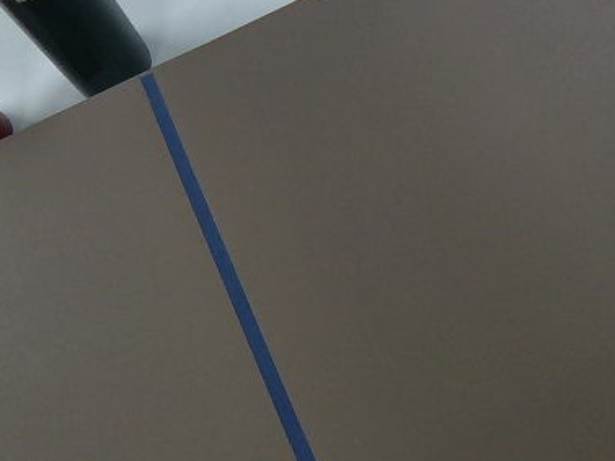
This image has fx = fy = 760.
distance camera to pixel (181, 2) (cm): 69
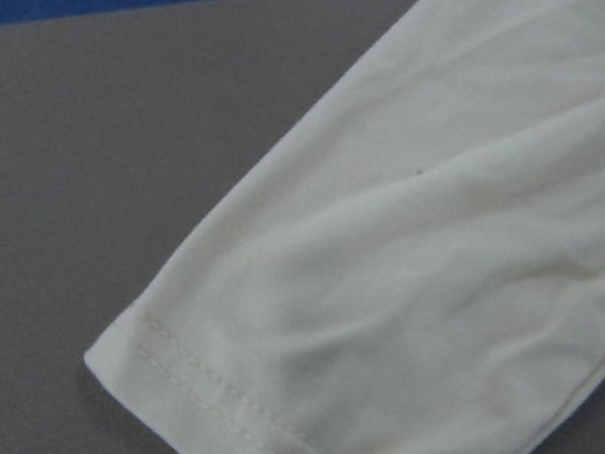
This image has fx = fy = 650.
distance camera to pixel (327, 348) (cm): 17
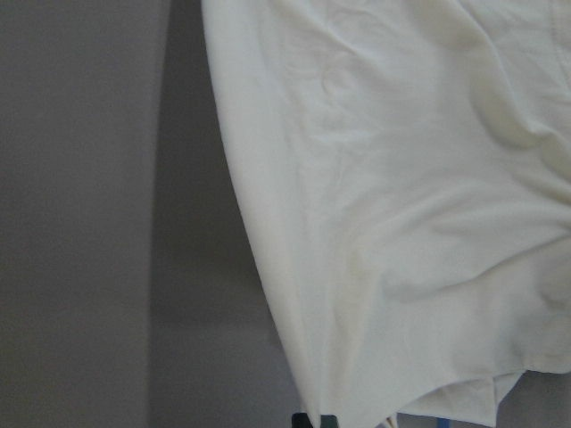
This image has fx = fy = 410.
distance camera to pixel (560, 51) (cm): 31
